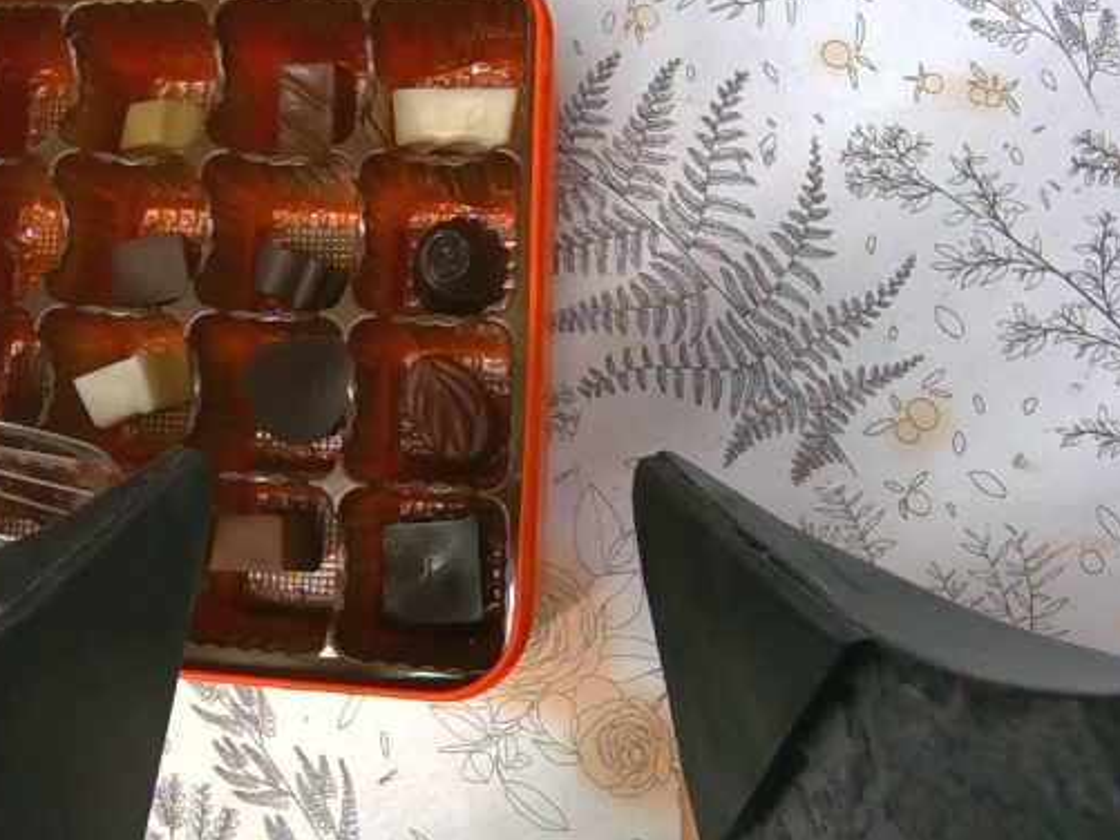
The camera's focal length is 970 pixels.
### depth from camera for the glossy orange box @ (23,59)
295 millimetres

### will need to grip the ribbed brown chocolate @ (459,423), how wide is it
24 millimetres

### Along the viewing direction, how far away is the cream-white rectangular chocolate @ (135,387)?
266 millimetres

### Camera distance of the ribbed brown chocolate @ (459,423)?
272 millimetres

